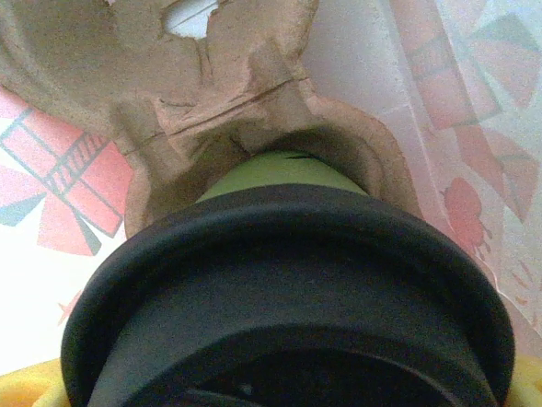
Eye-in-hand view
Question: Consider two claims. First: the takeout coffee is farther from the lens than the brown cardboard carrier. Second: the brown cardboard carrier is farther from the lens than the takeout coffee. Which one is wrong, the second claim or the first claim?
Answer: The first claim

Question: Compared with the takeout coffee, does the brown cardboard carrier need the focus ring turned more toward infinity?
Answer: Yes

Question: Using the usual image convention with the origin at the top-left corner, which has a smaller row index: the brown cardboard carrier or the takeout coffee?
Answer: The brown cardboard carrier

